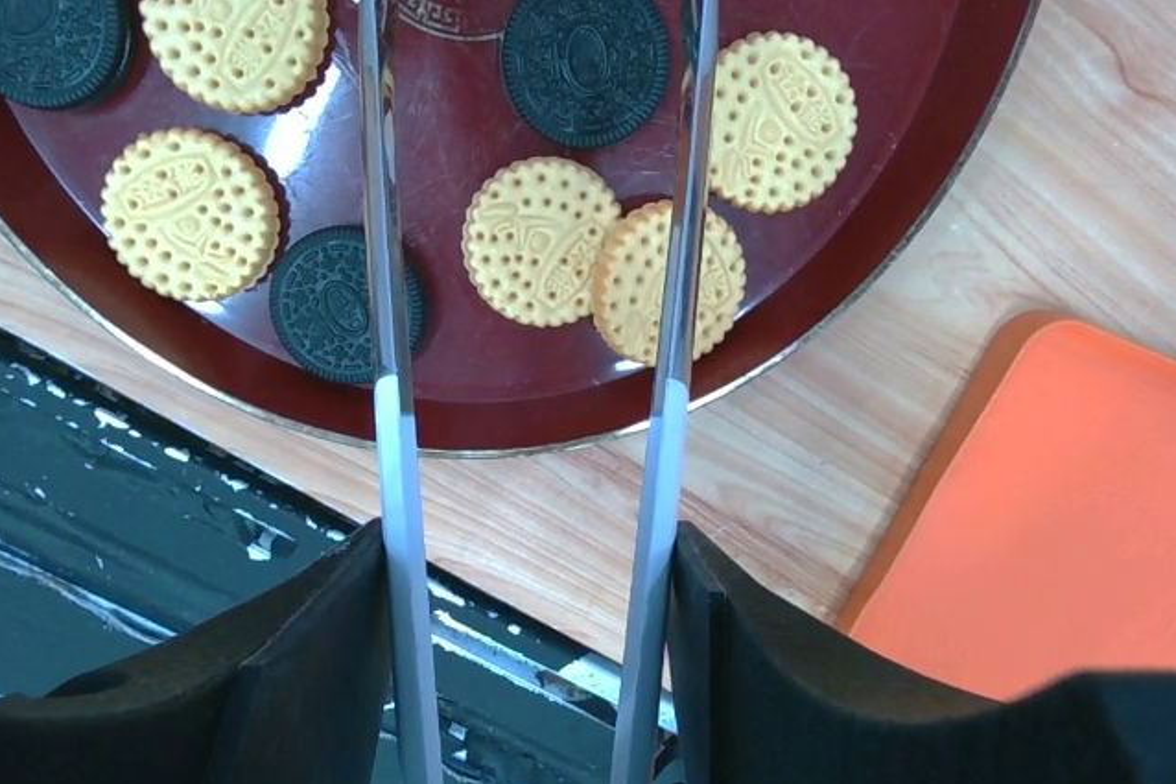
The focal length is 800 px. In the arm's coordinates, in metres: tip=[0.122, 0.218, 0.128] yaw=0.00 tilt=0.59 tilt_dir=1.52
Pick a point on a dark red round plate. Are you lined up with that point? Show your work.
Dark red round plate: pixel (520, 386)
Where the gripper would land: (533, 408)
Offset right in the picture ≈ -0.004 m
Offset up in the picture ≈ 0.006 m
Picture right, in the arm's axes = (cos(yaw), sin(yaw)) = (cos(0.00), sin(0.00)) = (1.000, 0.000)
Picture up, in the arm's axes = (-sin(yaw), cos(yaw)) = (0.000, 1.000)
Move = offset right · picture right + offset up · picture up = -0.004 · (1.000, 0.000) + 0.006 · (0.000, 1.000) = (-0.004, 0.006) m
Goal = tip + move = (0.122, 0.218) + (-0.004, 0.006) = (0.118, 0.224) m
Length of the move = √((-0.004)² + 0.006²) = 0.007 m
Lined up (within 0.02 m)? 0.007 < 0.02, so yes
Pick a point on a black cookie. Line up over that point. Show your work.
Black cookie: pixel (585, 45)
Where the gripper would land: (533, 408)
Offset right in the picture ≈ 0.015 m
Offset up in the picture ≈ 0.103 m
Picture right, in the arm's axes = (cos(yaw), sin(yaw)) = (cos(0.00), sin(0.00)) = (1.000, 0.000)
Picture up, in the arm's axes = (-sin(yaw), cos(yaw)) = (0.000, 1.000)
Move = offset right · picture right + offset up · picture up = 0.015 · (1.000, 0.000) + 0.103 · (0.000, 1.000) = (0.015, 0.103) m
Goal = tip + move = (0.122, 0.218) + (0.015, 0.103) = (0.137, 0.321) m
Length of the move = √(0.015² + 0.103²) = 0.104 m
Lined up before the move (within 0.02 m)? 0.104 ≥ 0.02, so no
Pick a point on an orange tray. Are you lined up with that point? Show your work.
Orange tray: pixel (1116, 537)
Where the gripper would land: (533, 408)
Offset right in the picture ≈ 0.210 m
Offset up in the picture ≈ -0.052 m
Picture right, in the arm's axes = (cos(yaw), sin(yaw)) = (cos(0.00), sin(0.00)) = (1.000, 0.000)
Picture up, in the arm's axes = (-sin(yaw), cos(yaw)) = (0.000, 1.000)
Move = offset right · picture right + offset up · picture up = 0.210 · (1.000, 0.000) + (-0.052) · (0.000, 1.000) = (0.210, -0.052) m
Goal = tip + move = (0.122, 0.218) + (0.210, -0.052) = (0.332, 0.166) m
Length of the move = √(0.210² + (-0.052)²) = 0.216 m
Lined up (within 0.02 m)? 0.216 ≥ 0.02, so no
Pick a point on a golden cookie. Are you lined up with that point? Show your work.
Golden cookie: pixel (188, 200)
Where the gripper would land: (533, 408)
Offset right in the picture ≈ -0.096 m
Offset up in the picture ≈ 0.062 m
Picture right, in the arm's axes = (cos(yaw), sin(yaw)) = (cos(0.00), sin(0.00)) = (1.000, 0.000)
Picture up, in the arm's axes = (-sin(yaw), cos(yaw)) = (0.000, 1.000)
Move = offset right · picture right + offset up · picture up = -0.096 · (1.000, 0.000) + 0.062 · (0.000, 1.000) = (-0.096, 0.062) m
Goal = tip + move = (0.122, 0.218) + (-0.096, 0.062) = (0.026, 0.280) m
Length of the move = √((-0.096)² + 0.062²) = 0.114 m
Lined up (within 0.02 m)? 0.114 ≥ 0.02, so no
